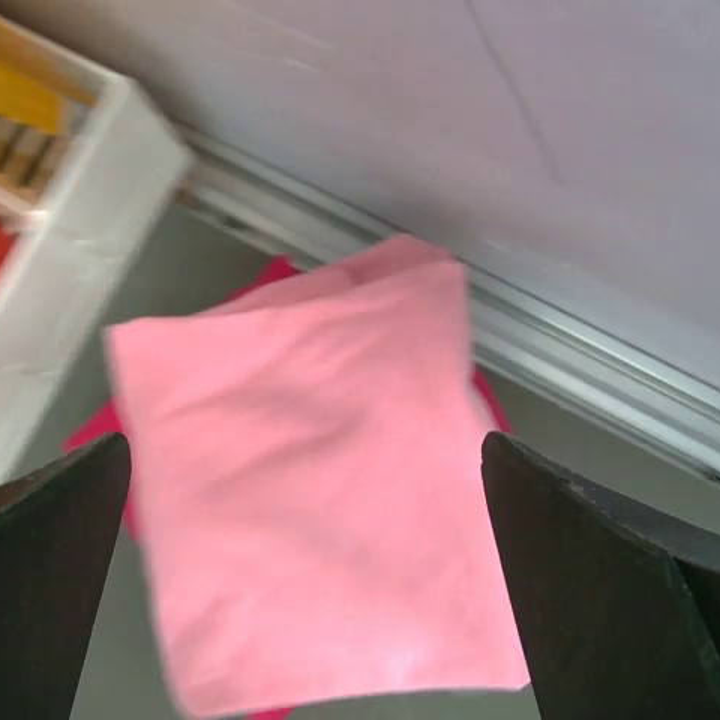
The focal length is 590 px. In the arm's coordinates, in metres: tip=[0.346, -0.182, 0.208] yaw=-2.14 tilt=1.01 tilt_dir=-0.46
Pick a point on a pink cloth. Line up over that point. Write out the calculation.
Pink cloth: at (308, 428)
Going straight down, the gripper lands at: (350, 443)
Offset right in the image: about -0.021 m
Offset up in the image: about 0.007 m
Image right, in the arm's axes = (cos(yaw), sin(yaw)) = (cos(-2.14), sin(-2.14)) = (-0.539, -0.842)
Image up, in the arm's axes = (-sin(yaw), cos(yaw)) = (0.842, -0.539)
Move = offset right * image right + offset up * image up = -0.021 * (-0.539, -0.842) + 0.007 * (0.842, -0.539) = (0.017, 0.014) m
Target = tip + move = (0.346, -0.182) + (0.017, 0.014) = (0.363, -0.168) m
Distance to move = sqrt(0.017^2 + 0.014^2) = 0.022 m
Lined up already (within 0.02 m)? 0.022 >= 0.02, so no
